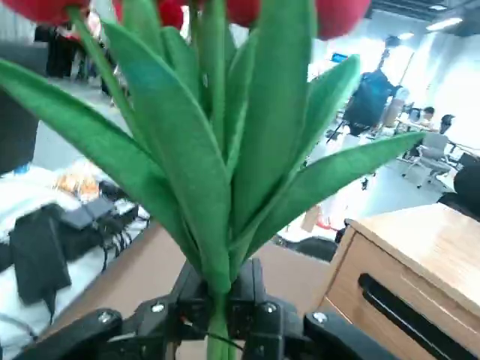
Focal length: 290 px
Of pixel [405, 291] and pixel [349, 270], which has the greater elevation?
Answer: pixel [405, 291]
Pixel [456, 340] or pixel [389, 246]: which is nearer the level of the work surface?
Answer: pixel [456, 340]
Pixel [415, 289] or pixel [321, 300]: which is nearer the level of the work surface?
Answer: pixel [321, 300]
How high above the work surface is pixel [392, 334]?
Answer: ~19.4 cm
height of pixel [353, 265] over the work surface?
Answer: ~24.7 cm
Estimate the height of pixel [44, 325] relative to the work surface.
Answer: ~0.0 cm
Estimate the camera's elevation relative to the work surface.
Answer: ~52.6 cm
